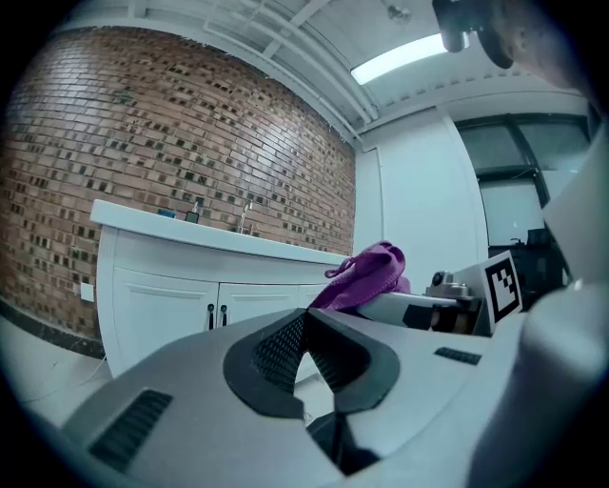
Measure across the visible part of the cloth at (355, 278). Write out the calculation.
Actual size ≈ 4.0 cm
Opposite edges: (349, 258), (364, 303)
Size in the image = √((364 - 349)² + (303 - 258)²) = 47 px
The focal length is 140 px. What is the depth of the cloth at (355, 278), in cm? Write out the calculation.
Distance = focal length · actual size / size in the image = 140 · 4.0 / 47 = 11.9 cm
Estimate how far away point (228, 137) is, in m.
0.761
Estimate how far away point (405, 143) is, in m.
1.376
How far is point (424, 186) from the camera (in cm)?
120.5
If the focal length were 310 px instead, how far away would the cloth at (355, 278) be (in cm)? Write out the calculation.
Distance = focal length · actual size / size in the image = 310 · 4.0 / 47 = 26.4 cm
